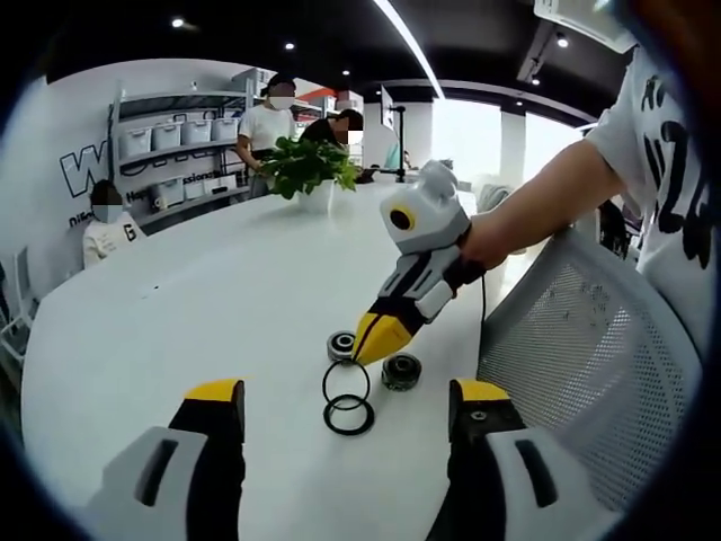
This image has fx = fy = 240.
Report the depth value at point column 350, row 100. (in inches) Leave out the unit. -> 142
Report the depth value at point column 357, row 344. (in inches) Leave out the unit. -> 8
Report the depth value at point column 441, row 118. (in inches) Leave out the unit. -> 172
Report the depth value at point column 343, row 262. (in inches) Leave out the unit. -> 20
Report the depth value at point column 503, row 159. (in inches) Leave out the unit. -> 161
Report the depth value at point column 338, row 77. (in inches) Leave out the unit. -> 135
